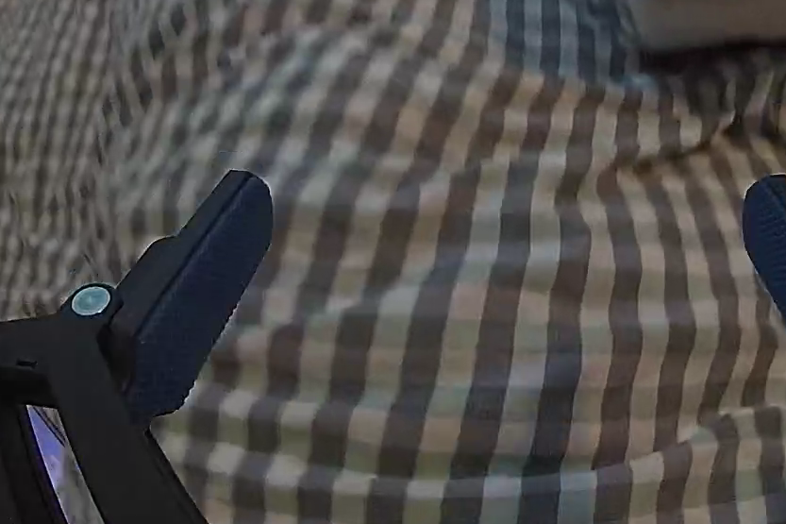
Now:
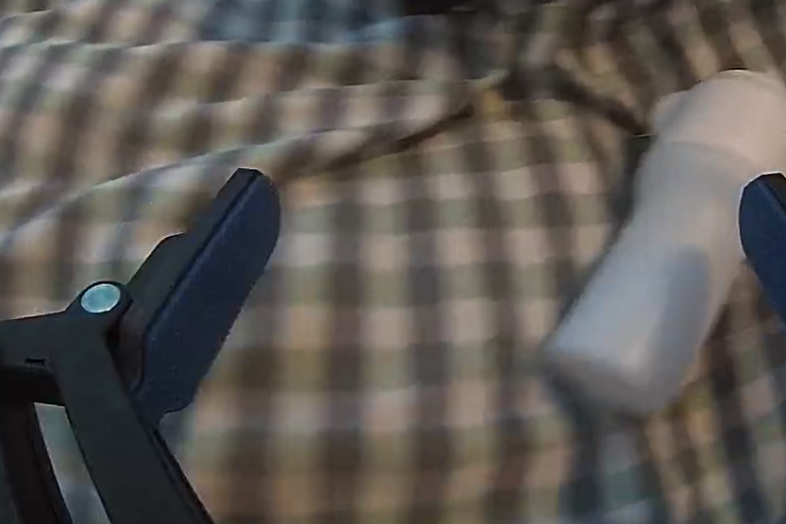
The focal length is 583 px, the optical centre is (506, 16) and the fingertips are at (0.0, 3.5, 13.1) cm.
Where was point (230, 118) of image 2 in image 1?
[558, 130]
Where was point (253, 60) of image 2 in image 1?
[564, 92]
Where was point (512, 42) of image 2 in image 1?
[736, 97]
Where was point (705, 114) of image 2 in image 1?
out of view
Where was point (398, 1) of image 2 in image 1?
[637, 61]
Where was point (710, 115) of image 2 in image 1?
out of view
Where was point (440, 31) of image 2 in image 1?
[678, 85]
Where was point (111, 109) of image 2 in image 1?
[471, 112]
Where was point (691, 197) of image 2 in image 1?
out of view
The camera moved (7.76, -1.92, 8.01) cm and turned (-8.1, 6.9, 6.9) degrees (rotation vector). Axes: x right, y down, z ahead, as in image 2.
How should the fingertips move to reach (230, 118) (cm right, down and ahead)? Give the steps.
Same point in image 1: (558, 130)
Lens distortion: too large to triangulate
Depth ~ 15.5 cm
Right of the camera ~ -8.1 cm
Down from the camera ~ 3.0 cm
Offset = (right, down, depth) - fingertips = (-8.1, 3.0, 15.5) - (0.0, 3.5, 13.1) = (-8.1, -0.5, 2.4) cm
Is that point where the fingertips would close? no
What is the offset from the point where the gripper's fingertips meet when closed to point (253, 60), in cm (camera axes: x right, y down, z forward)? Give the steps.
Same point in image 1: (564, 92)
Lens distortion: too large to triangulate
Depth ~ 17.4 cm
Right of the camera ~ -8.1 cm
Down from the camera ~ 1.4 cm
Offset = (right, down, depth) - fingertips = (-8.1, 1.4, 17.4) - (0.0, 3.5, 13.1) = (-8.1, -2.1, 4.3) cm
Is that point where the fingertips would close? no
